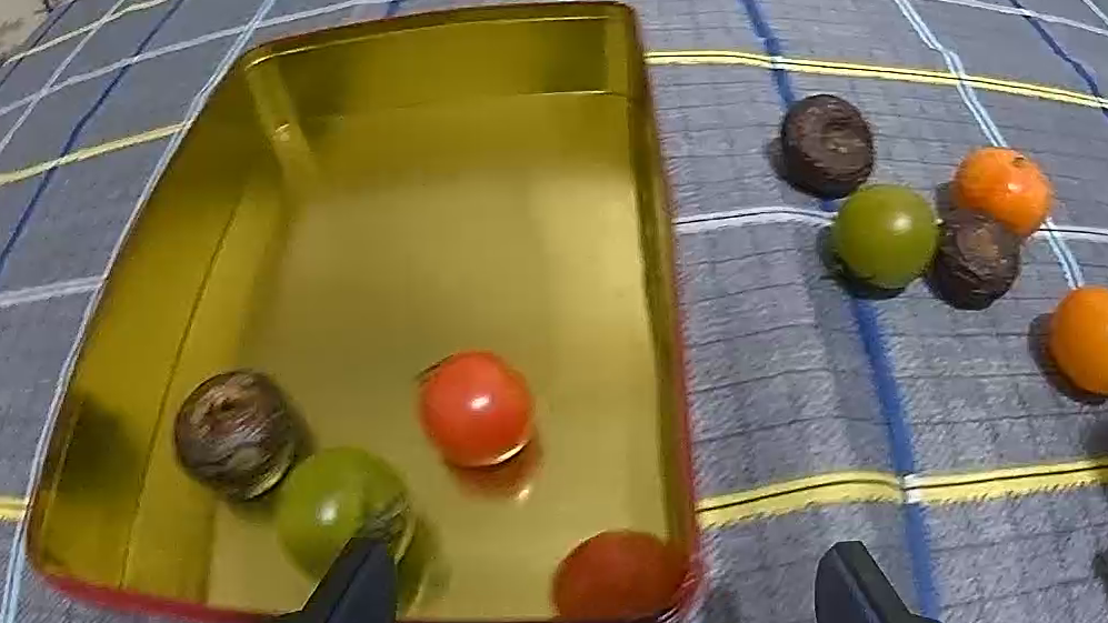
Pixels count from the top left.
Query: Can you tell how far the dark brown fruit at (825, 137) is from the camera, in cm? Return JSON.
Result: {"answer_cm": 23.9}
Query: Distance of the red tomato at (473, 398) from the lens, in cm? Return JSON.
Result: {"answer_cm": 17.8}
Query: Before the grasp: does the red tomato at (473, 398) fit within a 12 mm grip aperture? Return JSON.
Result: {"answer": false}
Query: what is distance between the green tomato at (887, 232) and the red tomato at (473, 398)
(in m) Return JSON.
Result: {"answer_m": 0.138}
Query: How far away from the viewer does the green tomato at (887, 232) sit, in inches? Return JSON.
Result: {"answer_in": 8.0}
